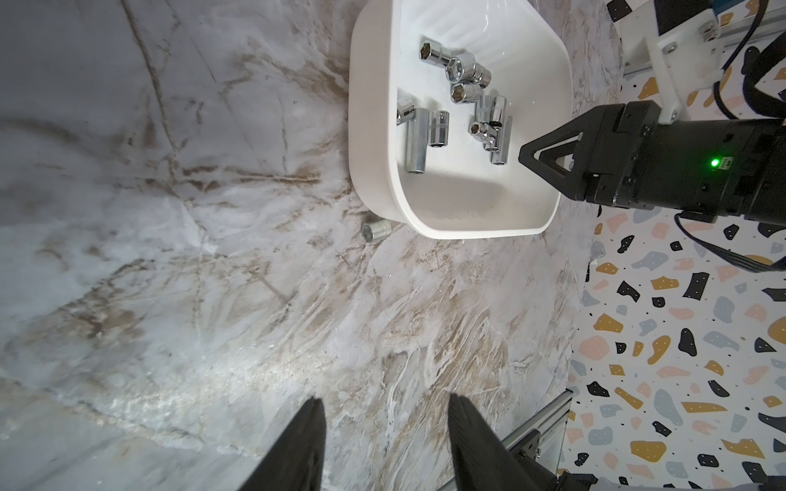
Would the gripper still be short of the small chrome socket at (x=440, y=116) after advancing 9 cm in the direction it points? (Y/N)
Y.
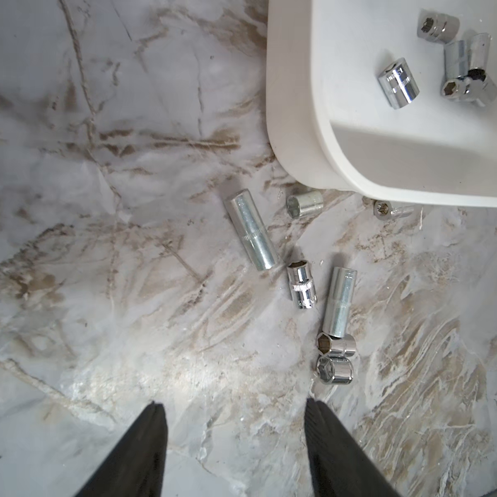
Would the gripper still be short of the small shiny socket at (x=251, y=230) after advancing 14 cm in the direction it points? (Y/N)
N.
